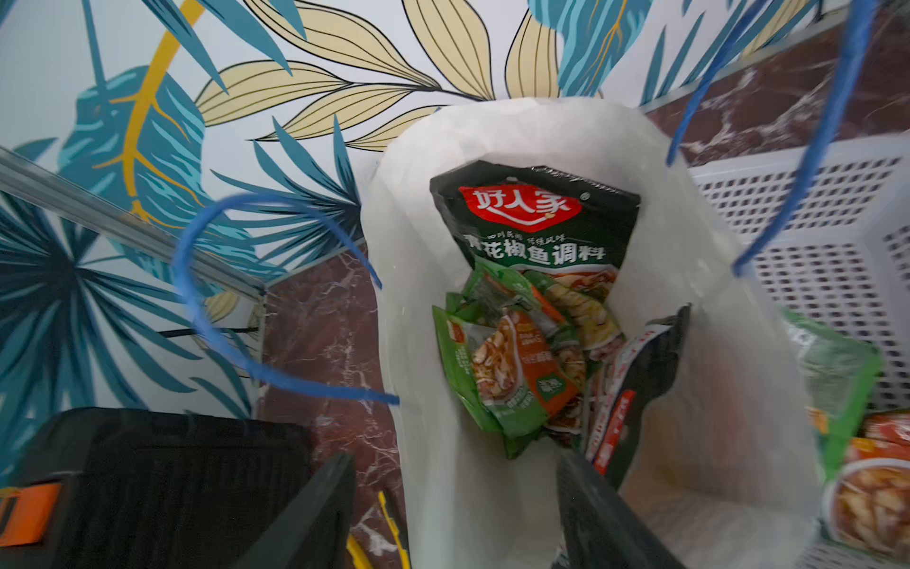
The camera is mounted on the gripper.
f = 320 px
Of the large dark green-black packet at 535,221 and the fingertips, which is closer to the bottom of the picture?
The fingertips.
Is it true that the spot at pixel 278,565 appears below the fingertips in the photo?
Yes.
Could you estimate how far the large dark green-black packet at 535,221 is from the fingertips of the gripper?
0.234 m.
